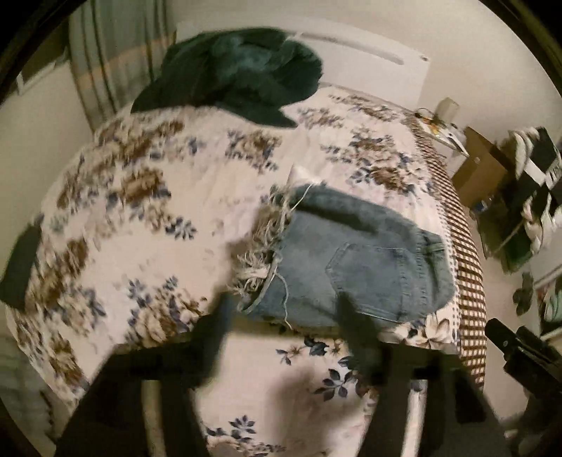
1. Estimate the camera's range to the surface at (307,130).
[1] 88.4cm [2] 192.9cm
[1] 88.4cm
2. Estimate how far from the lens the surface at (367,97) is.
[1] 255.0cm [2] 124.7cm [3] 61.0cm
[2] 124.7cm
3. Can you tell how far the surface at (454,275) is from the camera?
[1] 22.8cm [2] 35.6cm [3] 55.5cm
[3] 55.5cm
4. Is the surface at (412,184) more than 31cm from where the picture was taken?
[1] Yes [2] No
[1] Yes
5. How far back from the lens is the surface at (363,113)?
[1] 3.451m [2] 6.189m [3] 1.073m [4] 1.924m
[3] 1.073m
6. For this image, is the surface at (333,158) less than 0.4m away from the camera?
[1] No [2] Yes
[1] No
